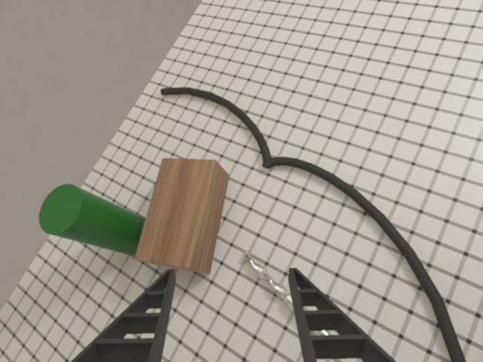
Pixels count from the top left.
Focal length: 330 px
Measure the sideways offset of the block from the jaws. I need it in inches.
Left 1.3 in

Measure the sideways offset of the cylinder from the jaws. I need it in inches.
Left 3.4 in

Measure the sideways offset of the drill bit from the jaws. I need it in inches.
Right 1.1 in

